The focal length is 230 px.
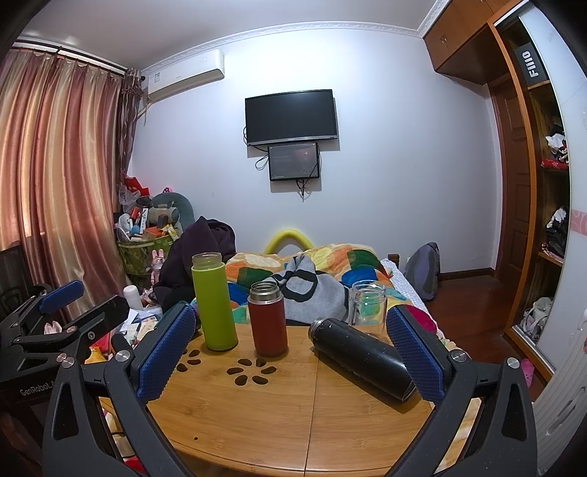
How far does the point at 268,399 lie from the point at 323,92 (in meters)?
1.970

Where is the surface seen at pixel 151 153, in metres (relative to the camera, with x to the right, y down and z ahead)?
(-1.464, -0.895, 1.915)

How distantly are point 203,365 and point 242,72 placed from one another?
2220 millimetres

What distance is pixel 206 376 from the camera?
0.992 feet

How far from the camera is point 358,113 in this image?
5.422 feet

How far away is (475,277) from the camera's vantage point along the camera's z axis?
1845 mm

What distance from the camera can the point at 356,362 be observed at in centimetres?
28.0

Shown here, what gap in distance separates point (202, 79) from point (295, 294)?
213.2 cm

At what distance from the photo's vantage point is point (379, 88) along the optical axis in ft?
5.156

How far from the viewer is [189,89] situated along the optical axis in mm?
1741

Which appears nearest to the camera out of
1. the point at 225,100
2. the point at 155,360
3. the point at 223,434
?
the point at 155,360

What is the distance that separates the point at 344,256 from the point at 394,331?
3.197ft

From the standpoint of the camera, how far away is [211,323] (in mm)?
370

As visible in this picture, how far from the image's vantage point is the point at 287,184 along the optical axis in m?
1.861

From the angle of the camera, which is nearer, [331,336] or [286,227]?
[331,336]

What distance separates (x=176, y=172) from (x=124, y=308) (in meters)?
2.183

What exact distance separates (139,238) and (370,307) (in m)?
1.923

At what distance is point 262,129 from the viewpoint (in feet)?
5.627

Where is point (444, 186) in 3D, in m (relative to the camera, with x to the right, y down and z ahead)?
(1.355, -0.471, 1.694)

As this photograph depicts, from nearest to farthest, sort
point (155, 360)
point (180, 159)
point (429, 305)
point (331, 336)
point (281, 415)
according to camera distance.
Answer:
point (155, 360) < point (281, 415) < point (331, 336) < point (429, 305) < point (180, 159)

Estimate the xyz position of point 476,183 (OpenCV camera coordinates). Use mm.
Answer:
(1778, -539, 1634)

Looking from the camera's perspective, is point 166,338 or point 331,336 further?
point 331,336
